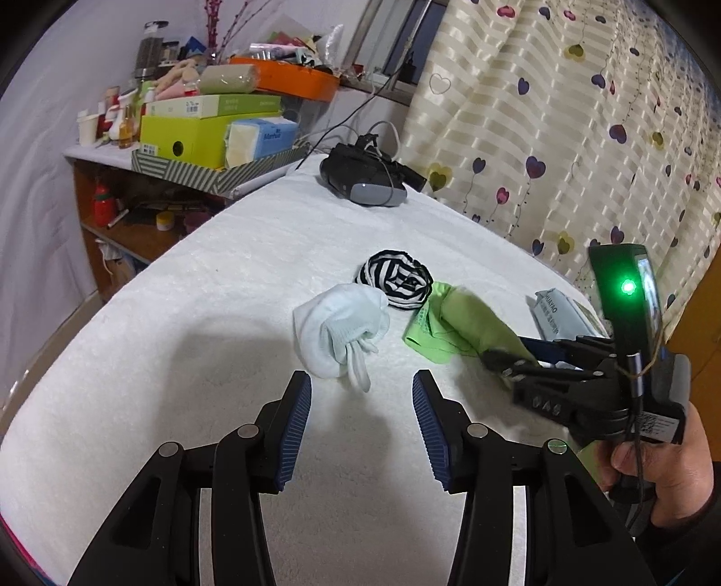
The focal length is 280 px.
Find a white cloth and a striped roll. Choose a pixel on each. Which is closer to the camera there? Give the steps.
White cloth: pixel (341, 324), depth ≈ 16.7 cm
Striped roll: pixel (399, 275), depth ≈ 26.1 cm
Depths: 16.7 < 26.1
Closer: white cloth
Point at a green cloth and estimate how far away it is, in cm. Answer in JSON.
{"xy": [454, 322], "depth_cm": 23.9}
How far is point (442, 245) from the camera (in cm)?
40.1
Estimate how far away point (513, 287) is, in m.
0.396
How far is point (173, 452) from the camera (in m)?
0.061
